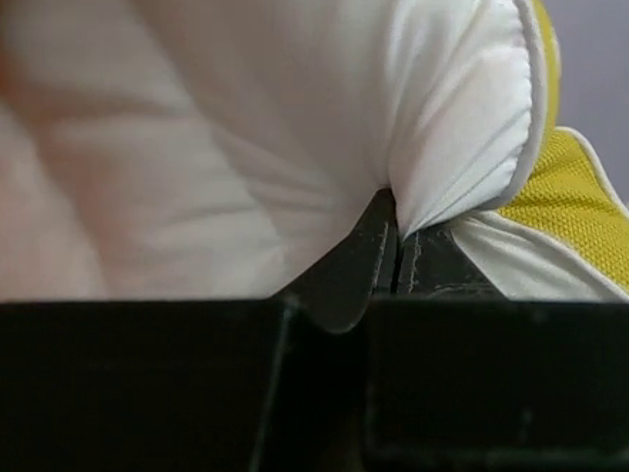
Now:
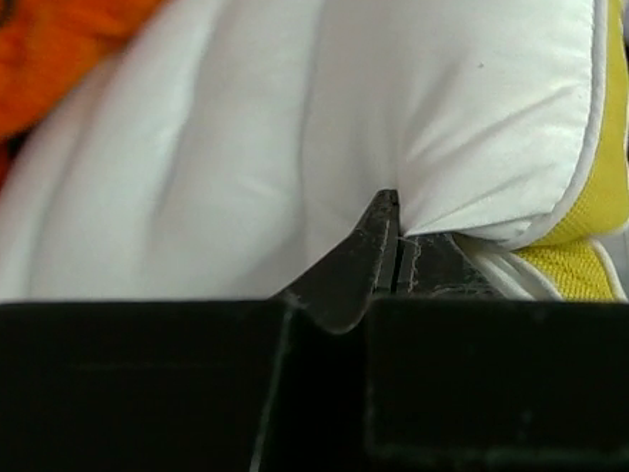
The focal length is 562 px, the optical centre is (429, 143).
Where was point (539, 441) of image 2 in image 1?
on the gripper
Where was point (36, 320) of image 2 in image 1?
on the gripper
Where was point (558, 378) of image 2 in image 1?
on the gripper
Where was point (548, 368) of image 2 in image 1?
on the gripper
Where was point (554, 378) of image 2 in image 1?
on the gripper
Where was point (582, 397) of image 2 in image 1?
on the gripper
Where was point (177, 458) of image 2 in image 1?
on the gripper
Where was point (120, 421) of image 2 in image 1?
on the gripper
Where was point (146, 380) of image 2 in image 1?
on the gripper
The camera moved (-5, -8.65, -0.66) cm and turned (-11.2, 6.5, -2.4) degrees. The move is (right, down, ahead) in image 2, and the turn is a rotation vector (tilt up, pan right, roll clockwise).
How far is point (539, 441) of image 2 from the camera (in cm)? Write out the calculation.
In image 1: it moves with the camera, so can't triangulate
Estimated depth: about 3.0 cm
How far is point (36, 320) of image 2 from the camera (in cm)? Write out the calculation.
In image 1: it moves with the camera, so can't triangulate
Estimated depth: about 3.4 cm
